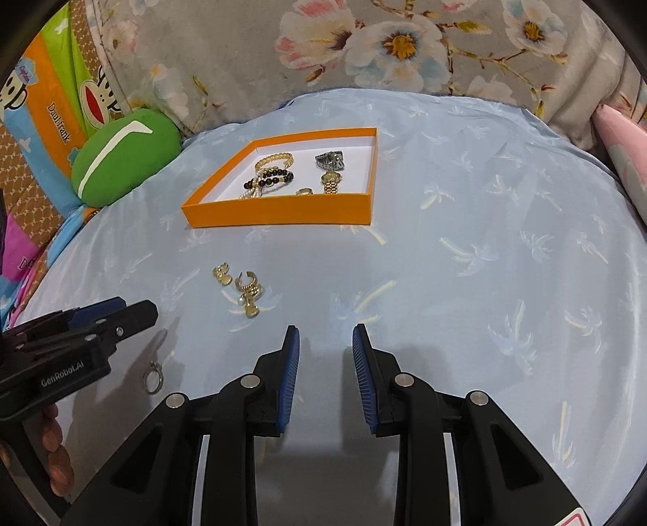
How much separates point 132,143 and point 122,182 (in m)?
0.110

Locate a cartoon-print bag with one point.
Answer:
(53, 105)

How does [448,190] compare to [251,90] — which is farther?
[251,90]

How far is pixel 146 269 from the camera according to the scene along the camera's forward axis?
0.227 m

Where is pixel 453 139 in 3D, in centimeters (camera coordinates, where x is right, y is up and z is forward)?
(19.9, 20.6, 31.2)

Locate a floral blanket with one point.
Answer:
[383,45]

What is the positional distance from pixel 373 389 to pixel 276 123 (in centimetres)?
53.1

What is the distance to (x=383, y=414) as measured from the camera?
65mm

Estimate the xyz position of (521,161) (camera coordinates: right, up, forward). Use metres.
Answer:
(0.280, 0.158, 0.249)

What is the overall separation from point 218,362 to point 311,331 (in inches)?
2.54

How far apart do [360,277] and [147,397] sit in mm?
178

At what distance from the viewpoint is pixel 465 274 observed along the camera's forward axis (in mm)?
161

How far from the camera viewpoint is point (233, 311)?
171 mm

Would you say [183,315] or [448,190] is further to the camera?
[448,190]

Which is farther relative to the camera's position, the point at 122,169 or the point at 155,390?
the point at 122,169

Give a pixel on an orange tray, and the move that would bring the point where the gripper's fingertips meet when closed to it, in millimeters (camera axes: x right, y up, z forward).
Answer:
(283, 213), offset (-39, 90, 94)

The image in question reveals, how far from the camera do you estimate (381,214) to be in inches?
8.78

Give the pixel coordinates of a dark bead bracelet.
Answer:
(269, 179)

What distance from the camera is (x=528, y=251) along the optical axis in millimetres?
164

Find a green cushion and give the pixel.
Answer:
(121, 152)

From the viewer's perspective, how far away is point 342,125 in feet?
1.278

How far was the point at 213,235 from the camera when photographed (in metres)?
0.245

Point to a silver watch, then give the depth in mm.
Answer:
[331, 161], 309 mm
